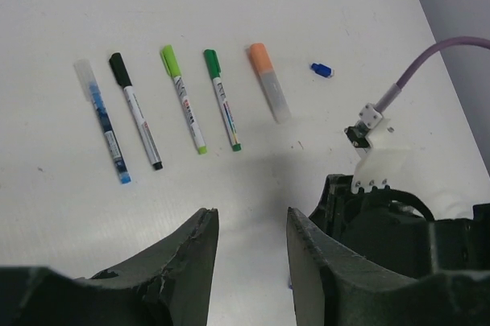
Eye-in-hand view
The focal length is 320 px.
Query: If this photo were printed on thin paper and viewed from the back against a light, which side would the black cap at [122, 78] be on, left or right?
[a] left
[b] right
Result: [b] right
Query: If the gripper was sweeping leftward in the camera view to line up with the black cap at [122, 78] and stopped now, which describes its error, overshot or stopped short?
[a] overshot
[b] stopped short
Result: [b] stopped short
